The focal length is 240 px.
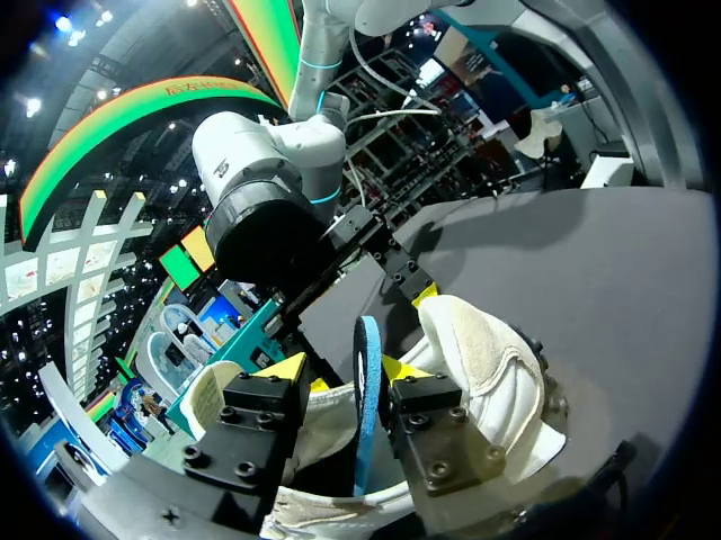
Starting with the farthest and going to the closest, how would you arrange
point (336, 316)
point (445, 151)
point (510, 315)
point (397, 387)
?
point (445, 151), point (336, 316), point (510, 315), point (397, 387)

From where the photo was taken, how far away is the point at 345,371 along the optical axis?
1.125 ft

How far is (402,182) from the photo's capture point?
90.07 inches

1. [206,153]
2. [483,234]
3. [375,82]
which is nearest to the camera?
[206,153]

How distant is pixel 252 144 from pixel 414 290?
0.683 ft

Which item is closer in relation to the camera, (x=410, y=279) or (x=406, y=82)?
(x=410, y=279)

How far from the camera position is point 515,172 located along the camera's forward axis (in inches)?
88.68

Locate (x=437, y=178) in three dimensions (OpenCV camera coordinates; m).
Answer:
(0.876, -0.930, 2.209)

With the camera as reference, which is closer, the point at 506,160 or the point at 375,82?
the point at 375,82

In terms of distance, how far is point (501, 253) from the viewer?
11.01 inches

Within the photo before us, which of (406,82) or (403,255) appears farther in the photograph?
(406,82)

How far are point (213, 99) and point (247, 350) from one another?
530.9cm

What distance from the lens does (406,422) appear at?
2.53 inches

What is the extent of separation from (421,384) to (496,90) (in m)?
4.638

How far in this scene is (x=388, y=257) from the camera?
0.167 metres

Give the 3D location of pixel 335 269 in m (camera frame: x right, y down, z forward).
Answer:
(-0.013, 0.000, 0.188)

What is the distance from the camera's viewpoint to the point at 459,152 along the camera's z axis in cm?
223.7

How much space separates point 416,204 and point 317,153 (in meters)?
2.188

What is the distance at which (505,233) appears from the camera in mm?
307

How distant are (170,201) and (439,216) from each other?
23.513 ft

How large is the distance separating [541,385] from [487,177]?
10.068ft

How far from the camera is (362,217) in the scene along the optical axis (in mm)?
172

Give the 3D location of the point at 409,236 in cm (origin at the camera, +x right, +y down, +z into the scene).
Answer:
(17.6, -9.9, 71.3)
